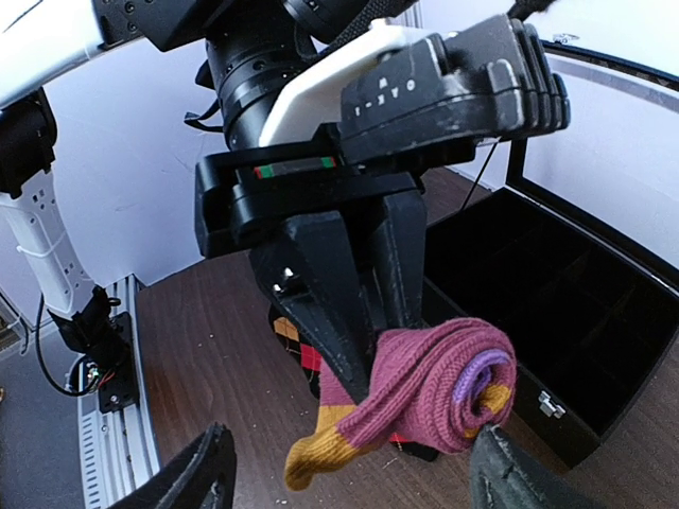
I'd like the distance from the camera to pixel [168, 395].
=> 0.425 m.
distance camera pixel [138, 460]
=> 0.347 m.
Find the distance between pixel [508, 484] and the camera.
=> 0.066 m.
